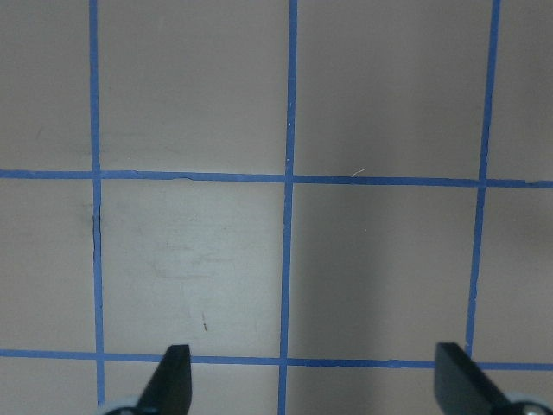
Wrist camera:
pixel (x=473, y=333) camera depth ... 51.9 cm
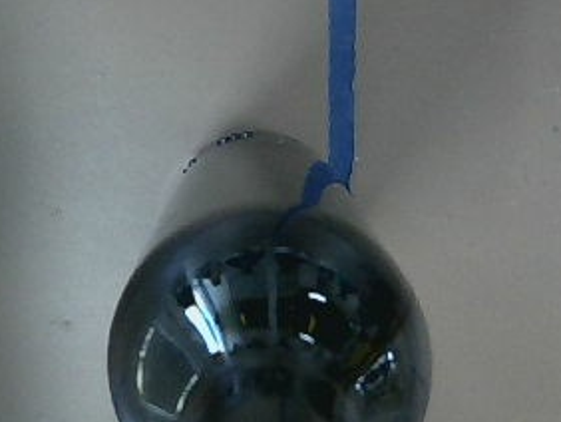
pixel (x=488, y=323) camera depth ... 36.9 cm
